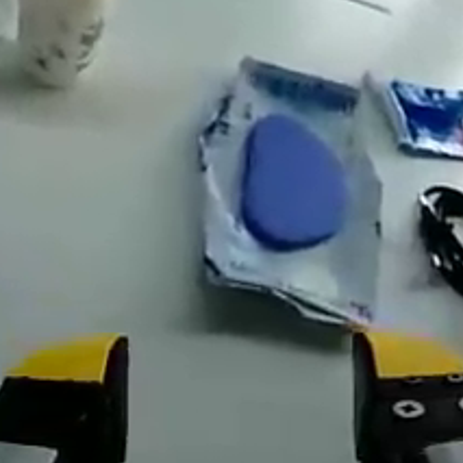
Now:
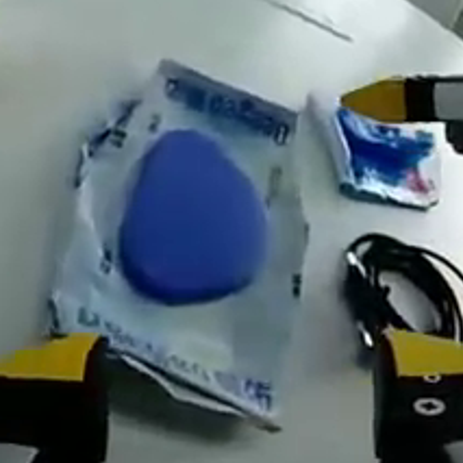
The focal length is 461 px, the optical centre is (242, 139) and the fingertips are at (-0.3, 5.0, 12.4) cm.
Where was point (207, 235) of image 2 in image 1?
[305, 196]
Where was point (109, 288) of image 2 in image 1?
[242, 244]
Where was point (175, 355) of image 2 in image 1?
[299, 287]
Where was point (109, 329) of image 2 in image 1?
[252, 272]
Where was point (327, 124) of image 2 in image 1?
[383, 95]
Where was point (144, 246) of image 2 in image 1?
[261, 210]
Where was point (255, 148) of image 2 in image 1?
[329, 122]
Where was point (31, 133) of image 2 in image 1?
[152, 133]
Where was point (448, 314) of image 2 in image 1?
out of view
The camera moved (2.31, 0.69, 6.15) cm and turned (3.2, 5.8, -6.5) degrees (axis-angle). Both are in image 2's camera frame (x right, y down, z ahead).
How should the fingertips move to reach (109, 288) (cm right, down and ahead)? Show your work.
Match in image 1: (242, 244)
Lens distortion: too large to triangulate
Depth ~ 17.4 cm
Right of the camera ~ -5.4 cm
Down from the camera ~ 6.0 cm
Offset = (right, down, depth) - fingertips = (-5.4, 6.0, 17.4) - (-0.3, 5.0, 12.4) = (-5.1, 1.0, 5.0) cm
Between the fingers? no
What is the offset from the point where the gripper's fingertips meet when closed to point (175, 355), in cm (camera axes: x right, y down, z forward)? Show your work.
Match in image 1: (299, 287)
Lens distortion: too large to triangulate
Depth ~ 16.8 cm
Right of the camera ~ -2.7 cm
Down from the camera ~ 8.6 cm
Offset = (right, down, depth) - fingertips = (-2.7, 8.6, 16.8) - (-0.3, 5.0, 12.4) = (-2.4, 3.6, 4.4) cm
Between the fingers? no
